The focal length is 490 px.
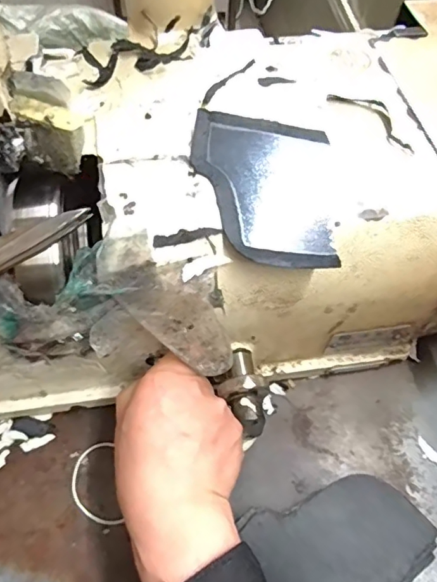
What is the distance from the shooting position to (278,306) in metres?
0.309

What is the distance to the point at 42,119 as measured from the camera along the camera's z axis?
0.898 ft

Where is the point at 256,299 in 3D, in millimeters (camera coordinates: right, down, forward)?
(23, 5, 302)

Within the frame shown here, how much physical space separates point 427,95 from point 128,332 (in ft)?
0.894

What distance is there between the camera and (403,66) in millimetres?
375

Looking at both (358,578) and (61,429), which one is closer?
(358,578)

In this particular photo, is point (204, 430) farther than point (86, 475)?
No

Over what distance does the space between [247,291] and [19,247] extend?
0.132m

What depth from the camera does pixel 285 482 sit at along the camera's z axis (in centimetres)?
34.9

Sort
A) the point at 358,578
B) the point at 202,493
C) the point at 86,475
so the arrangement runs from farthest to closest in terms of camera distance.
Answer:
1. the point at 86,475
2. the point at 358,578
3. the point at 202,493

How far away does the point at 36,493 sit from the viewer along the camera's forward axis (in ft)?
1.115

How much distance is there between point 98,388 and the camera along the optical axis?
0.357 metres

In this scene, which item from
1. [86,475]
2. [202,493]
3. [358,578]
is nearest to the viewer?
[202,493]

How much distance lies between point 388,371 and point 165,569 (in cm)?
22.7

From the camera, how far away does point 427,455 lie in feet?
1.180

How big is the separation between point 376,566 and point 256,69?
0.344 m

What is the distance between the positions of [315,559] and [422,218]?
21.8 centimetres

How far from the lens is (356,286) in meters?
0.306

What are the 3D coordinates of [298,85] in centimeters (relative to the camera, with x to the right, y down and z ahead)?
(5.9, -15.1, 35.9)

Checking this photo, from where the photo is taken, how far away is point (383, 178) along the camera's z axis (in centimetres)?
31.0

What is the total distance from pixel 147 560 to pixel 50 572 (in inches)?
4.11

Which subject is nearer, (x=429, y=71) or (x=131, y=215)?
(x=131, y=215)

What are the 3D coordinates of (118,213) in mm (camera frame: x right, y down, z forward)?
(-59, -46, 288)
